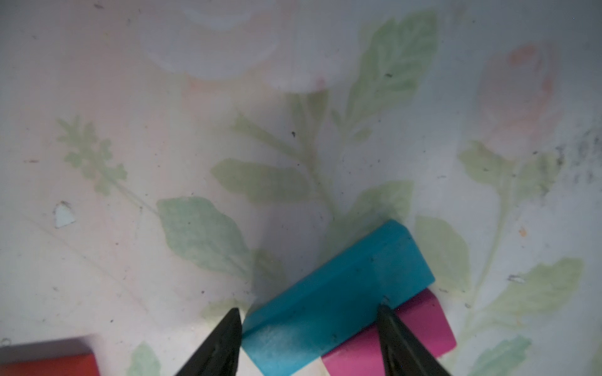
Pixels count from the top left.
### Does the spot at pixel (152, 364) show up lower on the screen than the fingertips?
yes

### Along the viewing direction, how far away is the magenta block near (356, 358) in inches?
3.9

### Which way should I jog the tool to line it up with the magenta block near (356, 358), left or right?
right

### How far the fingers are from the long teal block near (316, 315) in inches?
0.2

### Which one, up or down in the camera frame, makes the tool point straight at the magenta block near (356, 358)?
down

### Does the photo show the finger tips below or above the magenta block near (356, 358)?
above

